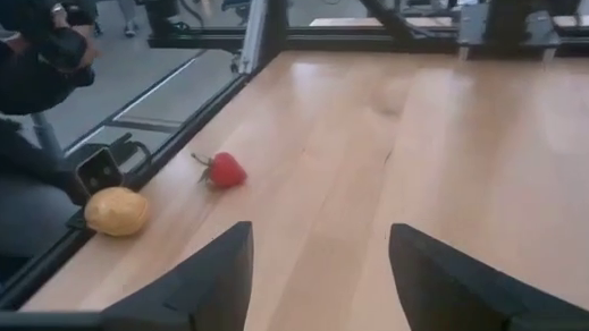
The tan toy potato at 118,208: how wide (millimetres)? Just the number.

54

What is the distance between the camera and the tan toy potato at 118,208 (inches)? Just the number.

12.1

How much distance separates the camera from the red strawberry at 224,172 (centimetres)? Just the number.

35.4

